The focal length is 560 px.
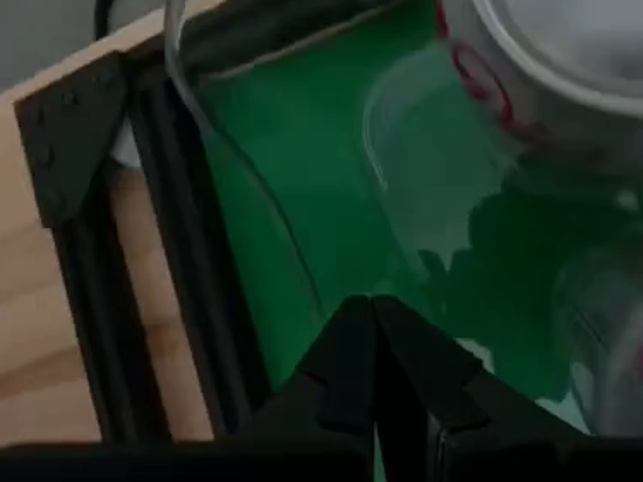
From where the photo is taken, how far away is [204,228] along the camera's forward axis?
0.234 metres

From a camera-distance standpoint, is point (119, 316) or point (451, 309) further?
point (119, 316)

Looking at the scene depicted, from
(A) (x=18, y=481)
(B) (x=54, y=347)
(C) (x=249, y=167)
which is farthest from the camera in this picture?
(B) (x=54, y=347)

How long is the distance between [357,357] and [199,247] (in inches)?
6.57

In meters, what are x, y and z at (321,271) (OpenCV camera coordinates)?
(0.000, 0.012, 0.228)

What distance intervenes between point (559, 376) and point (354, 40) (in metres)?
0.147

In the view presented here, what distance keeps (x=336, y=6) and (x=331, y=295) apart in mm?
113

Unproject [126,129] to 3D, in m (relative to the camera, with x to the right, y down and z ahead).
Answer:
(-0.085, -0.049, 0.238)

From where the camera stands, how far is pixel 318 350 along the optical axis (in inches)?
3.14

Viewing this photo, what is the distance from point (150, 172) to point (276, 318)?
8.3cm

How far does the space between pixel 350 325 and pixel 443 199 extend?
0.130m

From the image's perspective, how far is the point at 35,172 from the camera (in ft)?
0.825

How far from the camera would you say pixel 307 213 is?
0.750 ft

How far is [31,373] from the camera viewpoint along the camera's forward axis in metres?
0.280

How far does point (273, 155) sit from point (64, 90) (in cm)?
10.1

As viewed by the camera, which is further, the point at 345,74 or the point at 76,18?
the point at 76,18

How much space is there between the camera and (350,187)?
0.728ft

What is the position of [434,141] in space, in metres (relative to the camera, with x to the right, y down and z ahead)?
(0.043, -0.038, 0.209)

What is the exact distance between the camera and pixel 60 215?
0.246m

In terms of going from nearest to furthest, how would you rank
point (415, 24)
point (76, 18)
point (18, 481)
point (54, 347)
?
1. point (18, 481)
2. point (415, 24)
3. point (54, 347)
4. point (76, 18)

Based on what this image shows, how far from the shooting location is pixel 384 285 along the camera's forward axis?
0.220m

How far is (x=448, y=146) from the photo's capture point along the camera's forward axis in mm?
207

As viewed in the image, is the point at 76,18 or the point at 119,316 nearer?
the point at 119,316
